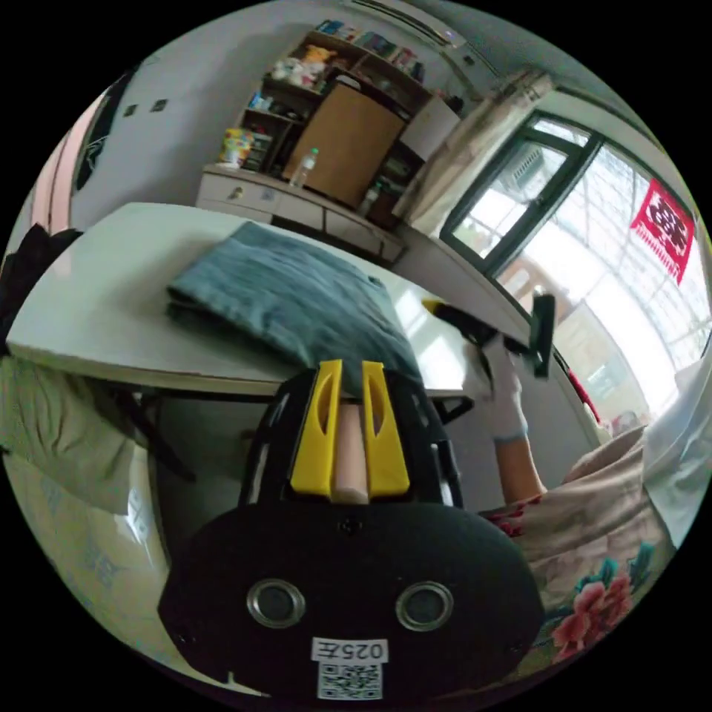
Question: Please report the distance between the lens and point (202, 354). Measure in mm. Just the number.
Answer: 160

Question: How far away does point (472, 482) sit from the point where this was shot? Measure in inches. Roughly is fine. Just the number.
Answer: 36

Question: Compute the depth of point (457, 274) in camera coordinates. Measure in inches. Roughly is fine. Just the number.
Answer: 40

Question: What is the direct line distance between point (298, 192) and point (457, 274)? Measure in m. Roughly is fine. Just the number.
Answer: 0.97

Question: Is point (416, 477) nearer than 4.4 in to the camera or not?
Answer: yes

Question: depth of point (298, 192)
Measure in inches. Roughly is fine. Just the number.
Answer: 33

